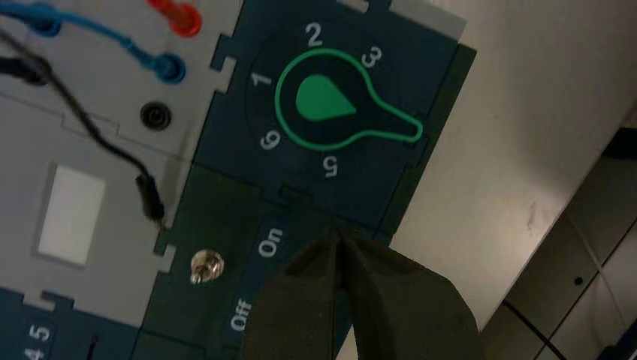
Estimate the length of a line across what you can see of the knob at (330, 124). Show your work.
Physical size: about 3.8 cm
Edge pixels: (307, 148), (371, 84)
Apparent size = sqrt((371 - 307)^2 + (148 - 84)^2) = 91 px
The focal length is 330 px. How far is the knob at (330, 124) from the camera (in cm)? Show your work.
Distance = focal length * physical size / apparent size = 330 * 3.8 / 91 = 13.8 cm
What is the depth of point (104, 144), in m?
0.16
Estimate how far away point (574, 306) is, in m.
0.37
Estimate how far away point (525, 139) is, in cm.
25.3
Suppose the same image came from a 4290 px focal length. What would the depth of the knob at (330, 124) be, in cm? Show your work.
Distance = focal length * physical size / apparent size = 4290 * 3.8 / 91 = 179.1 cm
